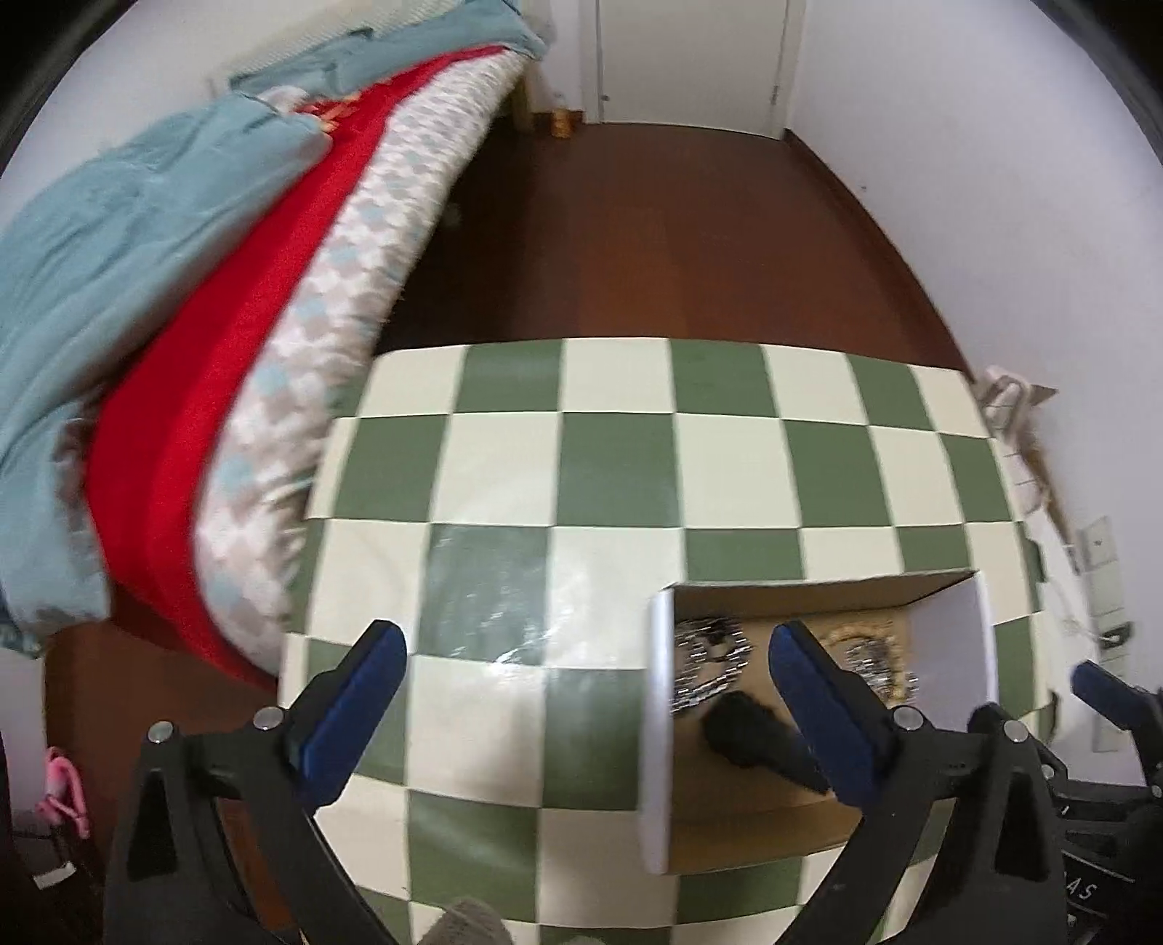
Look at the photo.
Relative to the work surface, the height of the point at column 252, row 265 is two inches.
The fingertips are four inches off the work surface.
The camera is nine inches above the work surface.
